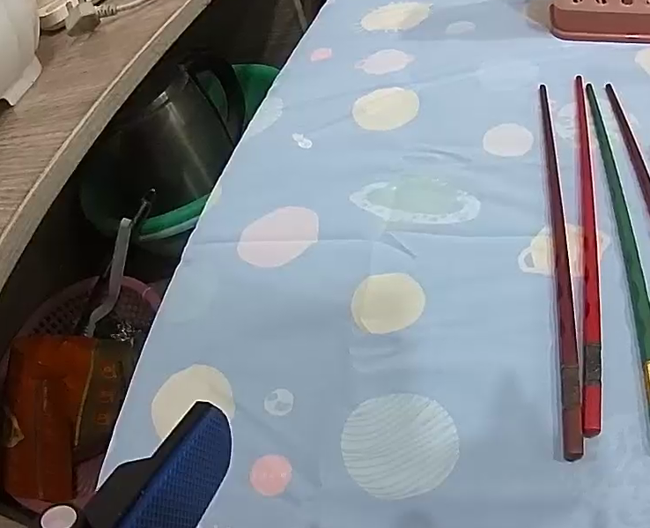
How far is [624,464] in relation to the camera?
172 mm

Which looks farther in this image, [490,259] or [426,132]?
[426,132]

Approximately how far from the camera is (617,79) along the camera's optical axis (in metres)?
0.302

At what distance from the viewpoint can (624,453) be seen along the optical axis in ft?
0.572

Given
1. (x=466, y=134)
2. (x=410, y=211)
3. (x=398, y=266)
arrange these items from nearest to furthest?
(x=398, y=266)
(x=410, y=211)
(x=466, y=134)

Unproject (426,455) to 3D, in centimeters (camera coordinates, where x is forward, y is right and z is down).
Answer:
(20.3, 3.8, 7.6)

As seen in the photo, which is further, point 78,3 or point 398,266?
point 78,3

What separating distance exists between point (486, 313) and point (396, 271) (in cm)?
5.1

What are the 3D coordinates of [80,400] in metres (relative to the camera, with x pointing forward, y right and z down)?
(0.482, -0.244, 0.131)

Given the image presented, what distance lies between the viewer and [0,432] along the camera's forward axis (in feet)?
1.395

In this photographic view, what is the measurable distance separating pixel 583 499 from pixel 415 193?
182 millimetres

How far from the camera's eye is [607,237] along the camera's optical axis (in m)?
0.235

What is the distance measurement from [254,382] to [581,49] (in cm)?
30.8

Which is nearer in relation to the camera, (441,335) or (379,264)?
(441,335)

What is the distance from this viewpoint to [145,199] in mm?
592

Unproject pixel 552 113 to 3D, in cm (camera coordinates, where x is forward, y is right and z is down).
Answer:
(30.1, 13.7, -9.3)

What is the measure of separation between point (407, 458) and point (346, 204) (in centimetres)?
15.0

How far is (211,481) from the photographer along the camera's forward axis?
0.108 meters

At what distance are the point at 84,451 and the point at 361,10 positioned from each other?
496 mm

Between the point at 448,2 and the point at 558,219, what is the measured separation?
276 mm

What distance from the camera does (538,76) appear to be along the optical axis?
32.6 centimetres

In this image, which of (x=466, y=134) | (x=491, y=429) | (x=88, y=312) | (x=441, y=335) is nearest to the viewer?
(x=491, y=429)

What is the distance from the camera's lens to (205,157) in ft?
2.162
